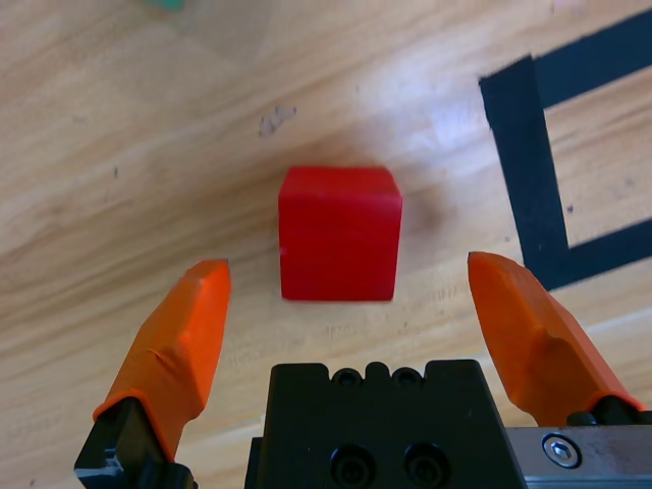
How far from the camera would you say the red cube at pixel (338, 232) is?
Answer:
Roughly 13.1 centimeters.
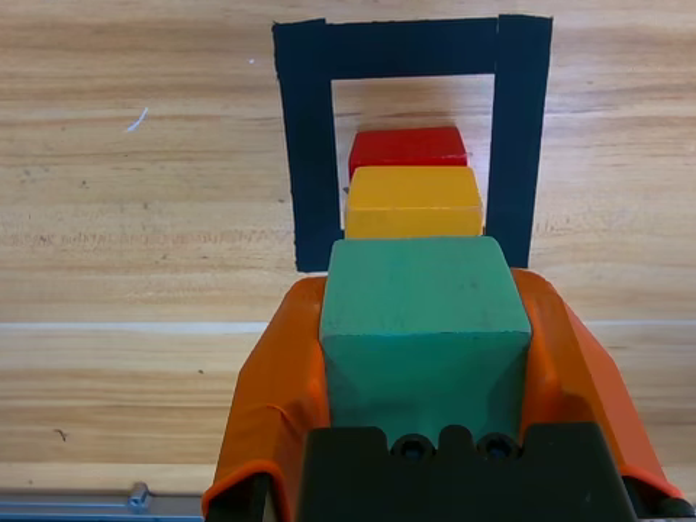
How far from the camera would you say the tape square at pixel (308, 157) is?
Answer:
Roughly 23.4 centimeters.
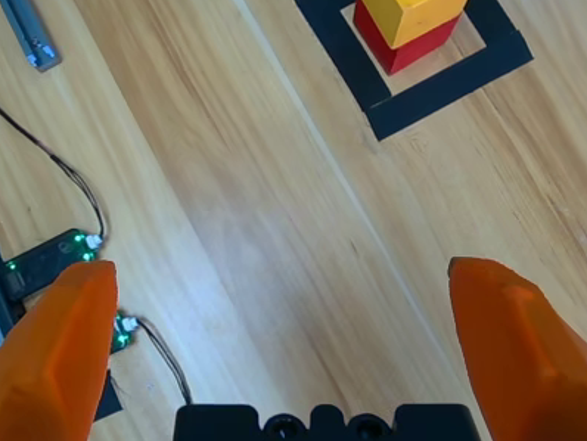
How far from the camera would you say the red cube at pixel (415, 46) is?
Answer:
Roughly 32.2 centimeters.
